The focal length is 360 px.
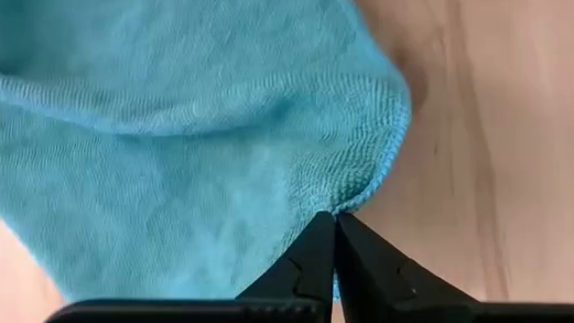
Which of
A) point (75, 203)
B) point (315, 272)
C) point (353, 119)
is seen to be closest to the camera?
point (315, 272)

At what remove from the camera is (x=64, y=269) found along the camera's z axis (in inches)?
7.51

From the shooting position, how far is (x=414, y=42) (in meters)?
0.156

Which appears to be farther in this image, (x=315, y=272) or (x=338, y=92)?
(x=338, y=92)

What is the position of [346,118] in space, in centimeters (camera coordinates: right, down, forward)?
(2.5, -1.8, 14.9)

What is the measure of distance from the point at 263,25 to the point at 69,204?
136 mm

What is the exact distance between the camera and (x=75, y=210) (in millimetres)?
191

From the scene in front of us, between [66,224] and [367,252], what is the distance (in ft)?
0.578

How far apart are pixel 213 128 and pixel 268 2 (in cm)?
6.5

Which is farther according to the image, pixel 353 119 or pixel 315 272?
pixel 353 119

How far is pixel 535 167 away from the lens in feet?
0.487

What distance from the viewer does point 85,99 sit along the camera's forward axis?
184 millimetres

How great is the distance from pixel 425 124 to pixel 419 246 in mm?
56

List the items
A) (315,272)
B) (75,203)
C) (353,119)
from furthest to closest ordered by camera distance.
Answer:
(75,203)
(353,119)
(315,272)

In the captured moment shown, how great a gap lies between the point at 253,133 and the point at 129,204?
0.246ft

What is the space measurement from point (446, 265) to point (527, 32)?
4.24 inches

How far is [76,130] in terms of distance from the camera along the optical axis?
0.192 m

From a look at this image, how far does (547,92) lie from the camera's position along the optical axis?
5.75 inches

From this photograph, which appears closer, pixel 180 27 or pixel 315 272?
pixel 315 272

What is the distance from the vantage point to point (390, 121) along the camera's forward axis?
0.138 meters

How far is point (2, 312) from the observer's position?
0.210m

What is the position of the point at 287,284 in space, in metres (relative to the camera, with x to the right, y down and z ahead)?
(0.000, 0.022, 0.063)

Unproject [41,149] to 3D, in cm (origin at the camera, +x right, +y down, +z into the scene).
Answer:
(-13.0, -0.6, 19.6)
